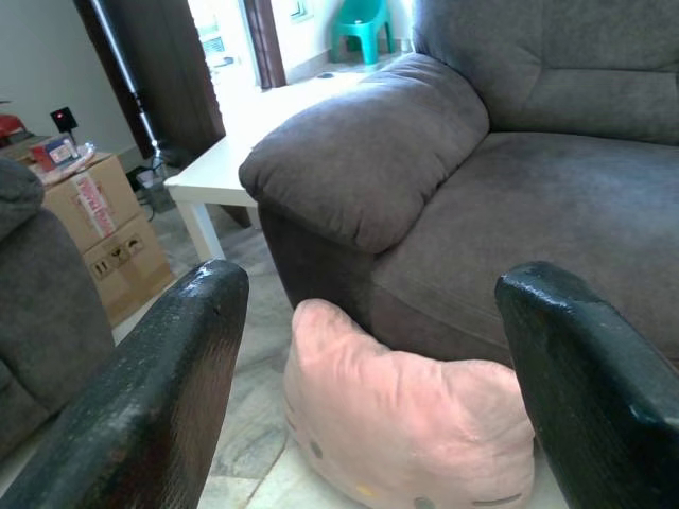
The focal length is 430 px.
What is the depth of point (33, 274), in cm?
80.3
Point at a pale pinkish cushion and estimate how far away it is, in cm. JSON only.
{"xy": [404, 429], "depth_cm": 57.7}
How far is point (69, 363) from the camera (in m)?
0.871
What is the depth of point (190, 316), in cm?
7.2
